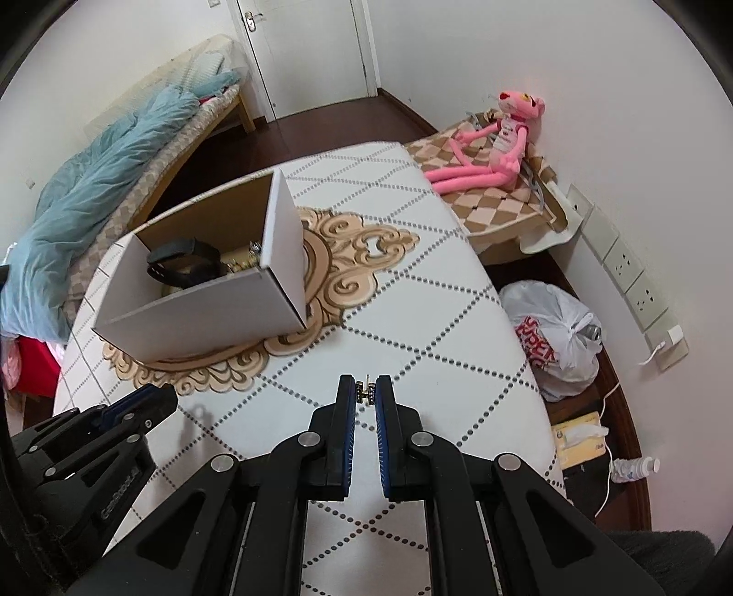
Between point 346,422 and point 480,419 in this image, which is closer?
point 346,422

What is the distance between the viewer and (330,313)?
0.692 ft

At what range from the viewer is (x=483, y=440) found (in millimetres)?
146

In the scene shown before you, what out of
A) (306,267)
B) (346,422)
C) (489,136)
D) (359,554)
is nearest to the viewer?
(346,422)

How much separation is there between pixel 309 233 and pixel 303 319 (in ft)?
0.343

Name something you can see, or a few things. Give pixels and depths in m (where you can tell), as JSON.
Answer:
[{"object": "plastic bag", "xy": [552, 339], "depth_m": 0.426}, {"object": "earring", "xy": [365, 391]}, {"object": "plush toy", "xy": [495, 147], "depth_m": 0.577}]

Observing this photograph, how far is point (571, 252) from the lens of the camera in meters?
0.558

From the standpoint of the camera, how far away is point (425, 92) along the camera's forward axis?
107.8 cm

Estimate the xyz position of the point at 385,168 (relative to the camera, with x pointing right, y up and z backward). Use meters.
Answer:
(0.026, 0.174, -0.313)

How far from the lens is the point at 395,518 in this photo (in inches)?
5.09

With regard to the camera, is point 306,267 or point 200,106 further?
point 200,106

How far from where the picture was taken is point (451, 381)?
0.556 ft

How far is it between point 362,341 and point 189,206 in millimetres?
205

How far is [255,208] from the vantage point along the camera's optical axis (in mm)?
238

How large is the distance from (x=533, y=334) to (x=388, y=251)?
14.44 inches

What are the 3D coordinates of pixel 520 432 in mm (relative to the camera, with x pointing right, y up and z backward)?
(96, -74, -143)

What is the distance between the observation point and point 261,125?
6.163ft

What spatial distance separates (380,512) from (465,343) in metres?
0.121
